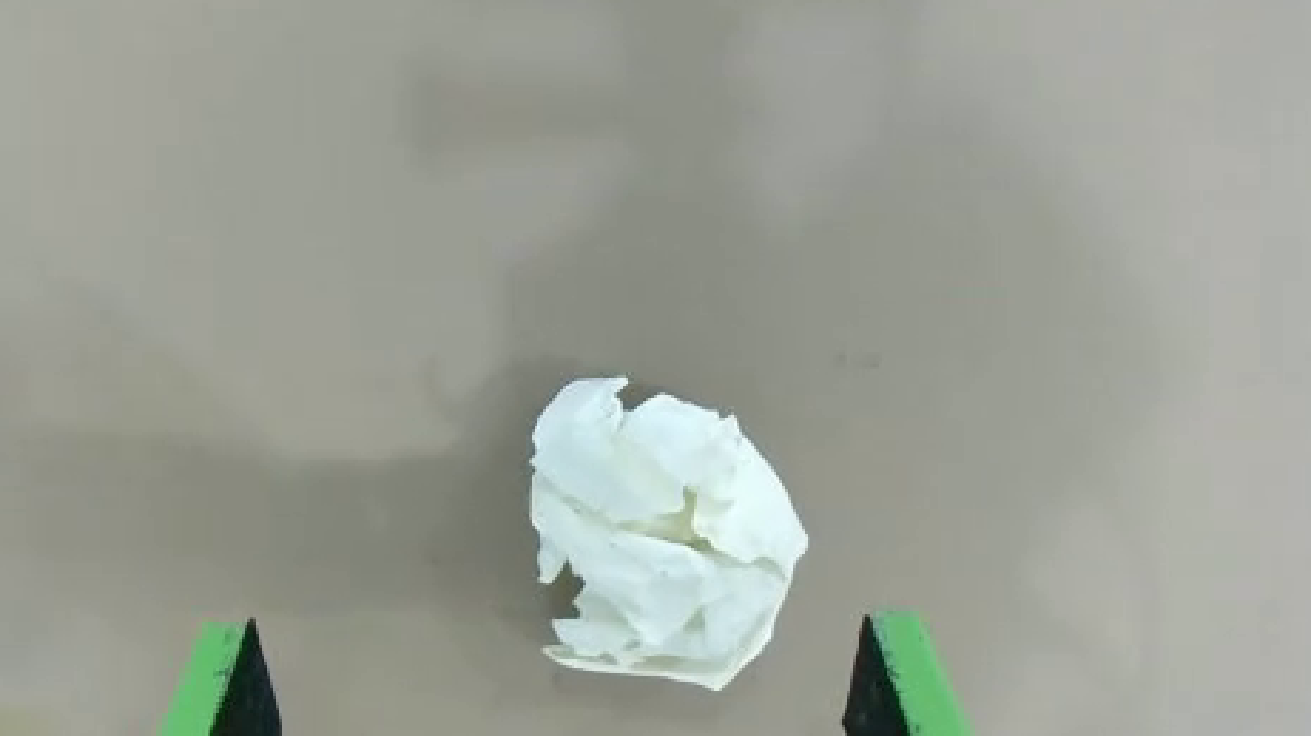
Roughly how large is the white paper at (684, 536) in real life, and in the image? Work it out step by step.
True size: about 4.3 cm
Opposite edges: (529, 513), (799, 554)
Apparent size = sqrt((799 - 529)^2 + (554 - 513)^2) = 273 px
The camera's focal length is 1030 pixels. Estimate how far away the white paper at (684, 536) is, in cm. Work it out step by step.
Distance from the camera = focal length * true size / apparent size = 1030 * 4.3 / 273 = 16.2 cm
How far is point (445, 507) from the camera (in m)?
0.183
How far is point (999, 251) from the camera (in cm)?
16.7
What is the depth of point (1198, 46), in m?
0.156
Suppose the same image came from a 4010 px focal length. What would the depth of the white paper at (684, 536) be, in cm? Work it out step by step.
Distance from the camera = focal length * true size / apparent size = 4010 * 4.3 / 273 = 63.2 cm
